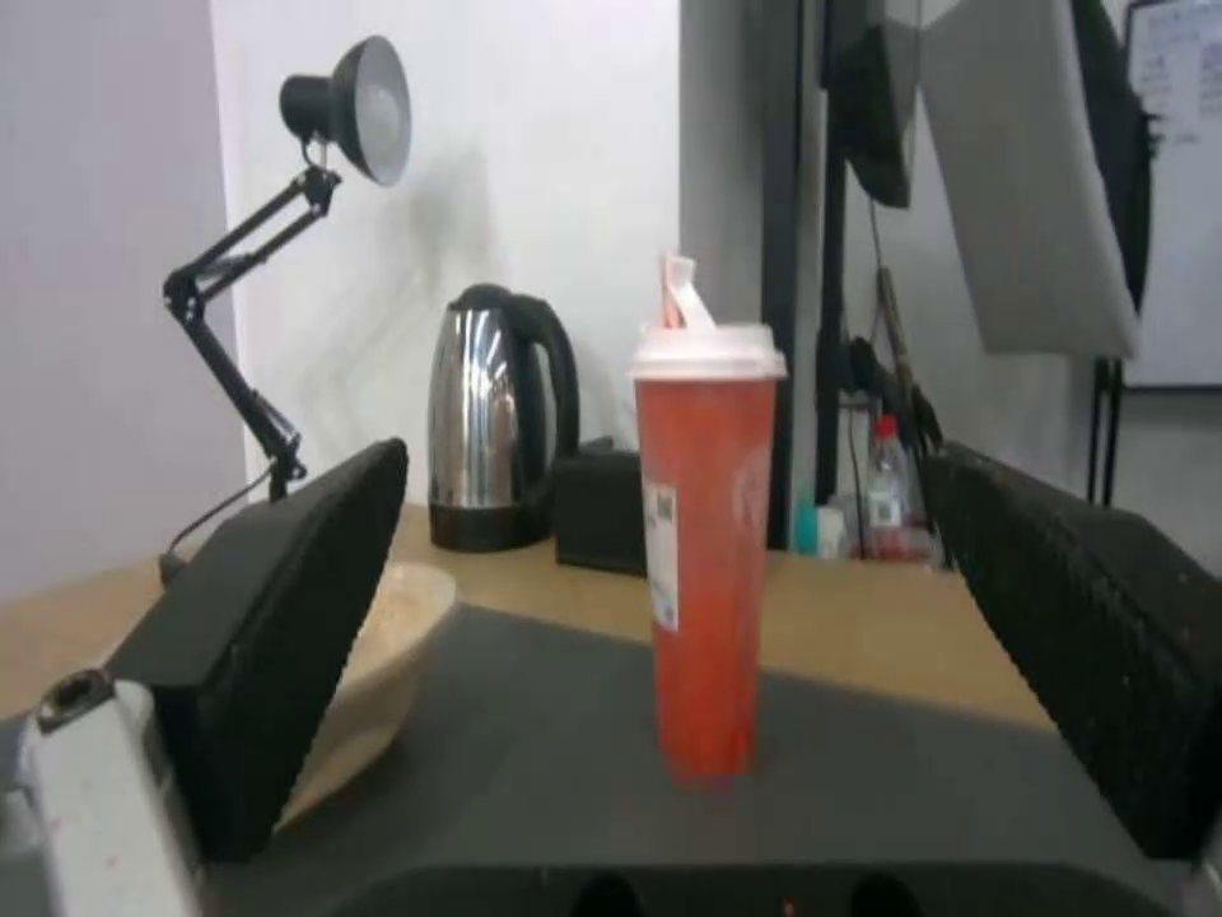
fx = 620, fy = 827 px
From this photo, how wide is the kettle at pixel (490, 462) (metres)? 0.182
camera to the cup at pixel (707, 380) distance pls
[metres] 0.294
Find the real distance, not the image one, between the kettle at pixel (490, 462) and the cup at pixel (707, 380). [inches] 18.7
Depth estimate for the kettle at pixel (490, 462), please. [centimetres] 73.0
